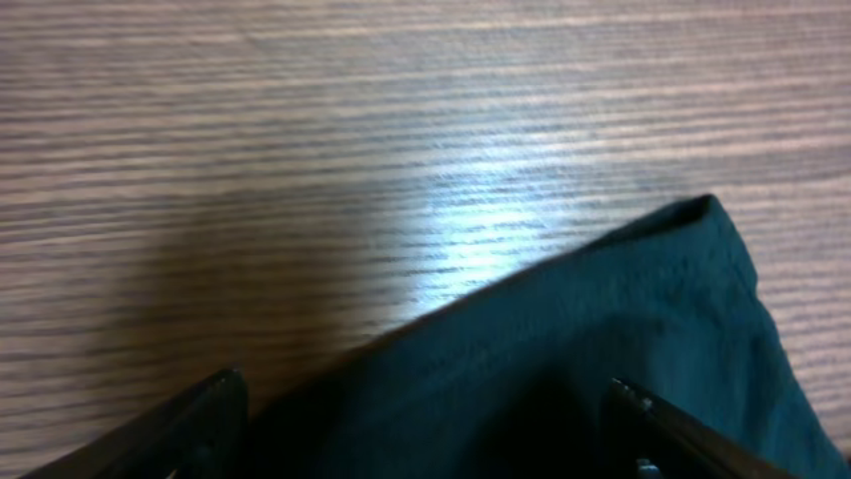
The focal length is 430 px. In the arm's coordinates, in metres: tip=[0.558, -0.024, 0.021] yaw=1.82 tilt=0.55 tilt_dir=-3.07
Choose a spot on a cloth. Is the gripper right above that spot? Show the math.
Cloth: at (466, 401)
Spot straight below the gripper: (414, 370)
Gap right in the image ≈ 0.014 m
Gap up in the image ≈ -0.009 m
Image right, in the arm's axes = (cos(yaw), sin(yaw)) = (cos(1.82), sin(1.82)) = (-0.247, 0.969)
Image up, in the arm's axes = (-sin(yaw), cos(yaw)) = (-0.969, -0.247)
Move = gap right * image right + gap up * image up = 0.014 * (-0.247, 0.969) + (-0.009) * (-0.969, -0.247) = (0.005, 0.016) m
New position = tip + move = (0.558, -0.024) + (0.005, 0.016) = (0.563, -0.008) m
Length of the move = sqrt(0.005^2 + 0.016^2) = 0.017 m
Lined up (within 0.02 m)? 0.017 < 0.02, so yes
